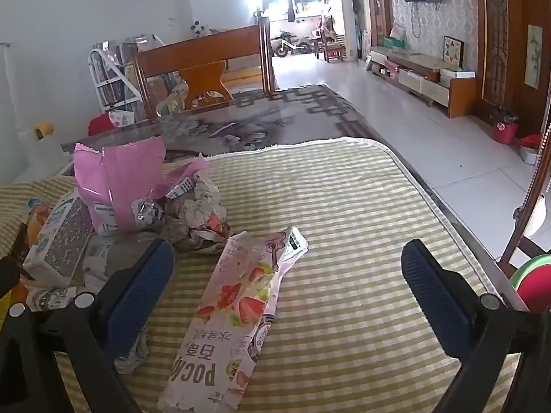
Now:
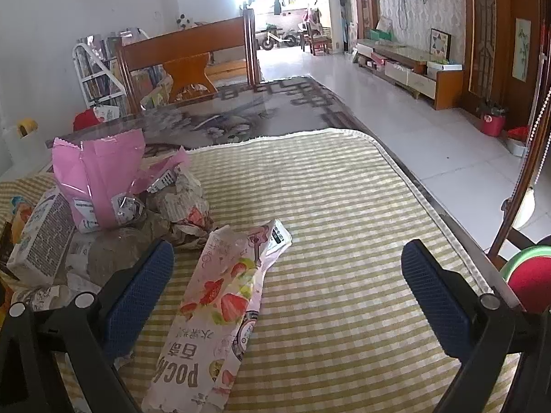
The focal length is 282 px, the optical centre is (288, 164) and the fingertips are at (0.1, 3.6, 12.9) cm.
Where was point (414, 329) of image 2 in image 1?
[426, 334]
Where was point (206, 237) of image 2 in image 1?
[223, 242]
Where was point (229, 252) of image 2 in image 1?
[247, 257]
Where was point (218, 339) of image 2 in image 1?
[235, 340]
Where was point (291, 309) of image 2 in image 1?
[306, 313]
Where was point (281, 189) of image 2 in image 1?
[298, 196]
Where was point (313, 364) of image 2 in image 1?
[326, 367]
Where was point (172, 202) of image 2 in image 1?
[191, 208]
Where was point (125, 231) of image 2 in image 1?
[145, 235]
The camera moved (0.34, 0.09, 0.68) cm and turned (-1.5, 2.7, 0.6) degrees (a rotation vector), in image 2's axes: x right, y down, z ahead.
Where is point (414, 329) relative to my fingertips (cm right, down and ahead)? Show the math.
Match in image 1: (426, 334)
Lens distortion: too large to triangulate
Depth by eye ≈ 16.0 cm
Right of the camera ≈ 9.0 cm
Down from the camera ≈ 11.8 cm
Offset = (right, down, depth) - fingertips = (9.0, 11.8, 16.0) - (0.1, 3.6, 12.9) = (8.9, 8.2, 3.1) cm
Between the fingers? no
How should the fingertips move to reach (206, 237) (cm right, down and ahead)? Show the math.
Match in image 1: (223, 242)
Lens distortion: small
Corrected for the turn = (223, 242) rotated by (1.5, -2.7, -0.6) degrees = (210, 236)
Shift in x = 210 - 206 = 4 px, too small to triangulate
Depth by eye ≈ 25.5 cm
Right of the camera ≈ -7.8 cm
Down from the camera ≈ 7.0 cm
Offset = (right, down, depth) - fingertips = (-7.8, 7.0, 25.5) - (0.1, 3.6, 12.9) = (-7.9, 3.4, 12.6) cm
Between the fingers? no
